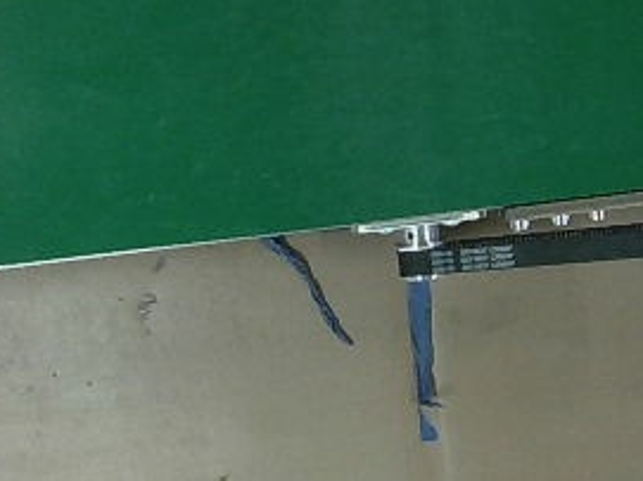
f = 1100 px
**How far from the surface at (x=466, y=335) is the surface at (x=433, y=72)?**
0.132 metres

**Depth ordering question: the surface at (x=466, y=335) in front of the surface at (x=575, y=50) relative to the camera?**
No

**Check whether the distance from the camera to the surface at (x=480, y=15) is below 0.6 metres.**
Yes

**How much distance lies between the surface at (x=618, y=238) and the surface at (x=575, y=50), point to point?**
0.071 metres

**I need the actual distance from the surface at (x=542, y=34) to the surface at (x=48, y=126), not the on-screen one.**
0.184 metres

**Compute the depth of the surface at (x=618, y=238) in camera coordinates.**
0.401 metres

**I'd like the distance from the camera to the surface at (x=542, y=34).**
0.393 metres

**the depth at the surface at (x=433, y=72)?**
0.398 metres

